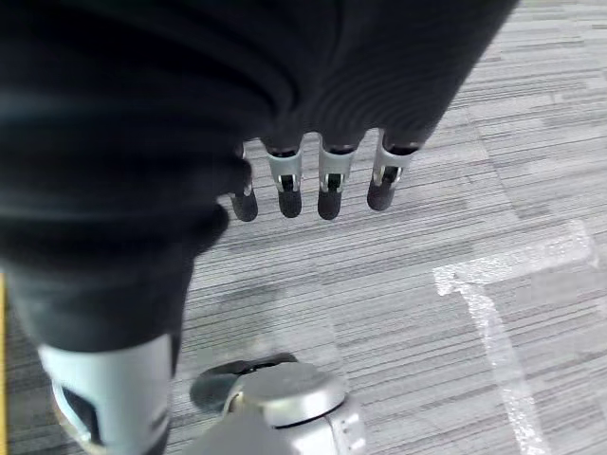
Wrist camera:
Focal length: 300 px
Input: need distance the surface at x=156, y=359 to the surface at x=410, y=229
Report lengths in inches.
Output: 24.5 in.
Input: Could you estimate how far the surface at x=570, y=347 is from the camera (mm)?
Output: 607 mm.
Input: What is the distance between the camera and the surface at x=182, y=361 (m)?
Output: 0.534 m.
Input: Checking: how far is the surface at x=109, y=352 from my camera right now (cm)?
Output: 8.4 cm.
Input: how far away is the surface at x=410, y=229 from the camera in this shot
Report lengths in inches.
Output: 25.4 in.
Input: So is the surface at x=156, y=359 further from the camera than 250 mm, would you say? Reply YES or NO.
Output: NO.
